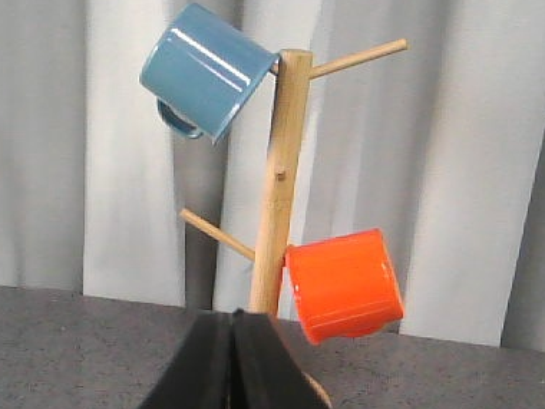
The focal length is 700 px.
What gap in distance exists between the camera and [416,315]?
0.69 meters

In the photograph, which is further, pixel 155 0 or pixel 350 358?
pixel 350 358

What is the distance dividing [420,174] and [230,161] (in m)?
0.17

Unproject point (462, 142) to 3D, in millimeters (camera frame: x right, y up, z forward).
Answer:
(163, 53, 621)

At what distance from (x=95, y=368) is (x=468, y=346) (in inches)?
13.86

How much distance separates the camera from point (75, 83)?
649mm

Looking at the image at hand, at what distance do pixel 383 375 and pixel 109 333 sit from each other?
0.25 meters

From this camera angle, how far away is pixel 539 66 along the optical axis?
581 millimetres

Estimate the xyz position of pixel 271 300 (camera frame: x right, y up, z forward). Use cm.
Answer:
(-0.1, -7.1, 52.4)

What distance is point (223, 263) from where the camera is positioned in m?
0.69

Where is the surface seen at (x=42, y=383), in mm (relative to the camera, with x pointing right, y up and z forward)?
(-186, -145, 565)

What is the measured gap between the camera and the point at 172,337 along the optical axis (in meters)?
0.65

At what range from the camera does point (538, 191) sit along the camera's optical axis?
658 mm

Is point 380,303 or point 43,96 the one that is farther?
point 43,96

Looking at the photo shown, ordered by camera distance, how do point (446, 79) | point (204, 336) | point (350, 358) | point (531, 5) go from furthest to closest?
point (350, 358) > point (446, 79) > point (531, 5) > point (204, 336)

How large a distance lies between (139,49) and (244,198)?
0.17 metres

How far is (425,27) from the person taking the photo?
614 millimetres

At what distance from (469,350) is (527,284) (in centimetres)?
8.3

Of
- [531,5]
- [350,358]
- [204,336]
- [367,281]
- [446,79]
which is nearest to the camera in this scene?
[204,336]

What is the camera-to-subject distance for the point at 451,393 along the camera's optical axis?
626 millimetres

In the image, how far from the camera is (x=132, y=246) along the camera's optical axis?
681 mm

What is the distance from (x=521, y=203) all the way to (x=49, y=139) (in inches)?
17.17

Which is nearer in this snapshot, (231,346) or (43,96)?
(231,346)
